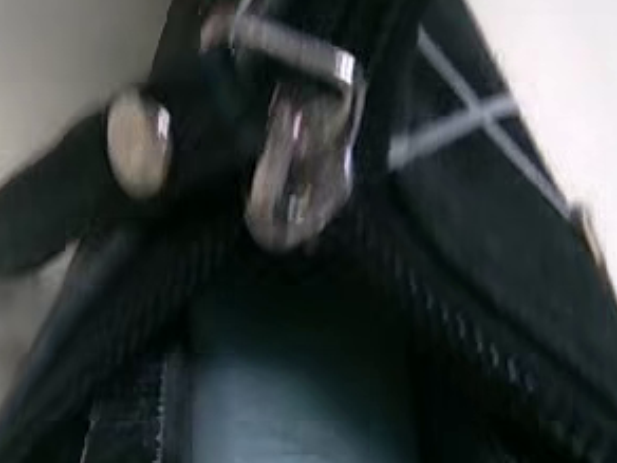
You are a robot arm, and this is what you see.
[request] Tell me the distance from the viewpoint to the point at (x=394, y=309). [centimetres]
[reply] 6.9 centimetres
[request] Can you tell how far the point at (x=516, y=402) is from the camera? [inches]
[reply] 2.6 inches
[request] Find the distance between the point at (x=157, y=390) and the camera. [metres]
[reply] 0.070 metres
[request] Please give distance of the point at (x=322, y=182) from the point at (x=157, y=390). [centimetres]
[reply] 2.3 centimetres
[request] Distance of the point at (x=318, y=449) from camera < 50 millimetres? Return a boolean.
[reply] False
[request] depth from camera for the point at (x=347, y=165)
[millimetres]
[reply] 66 millimetres
